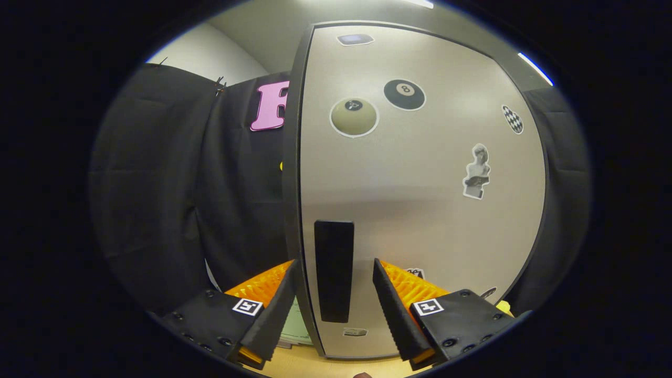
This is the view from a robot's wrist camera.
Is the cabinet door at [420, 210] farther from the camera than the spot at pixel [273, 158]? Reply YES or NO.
NO.
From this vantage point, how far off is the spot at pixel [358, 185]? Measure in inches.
6.2 in.
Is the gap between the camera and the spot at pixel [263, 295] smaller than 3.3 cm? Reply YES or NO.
NO.
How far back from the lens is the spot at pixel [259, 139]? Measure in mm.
458 mm.
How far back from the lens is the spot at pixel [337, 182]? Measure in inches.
6.3 in.
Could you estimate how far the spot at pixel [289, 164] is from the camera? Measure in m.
0.159 m.
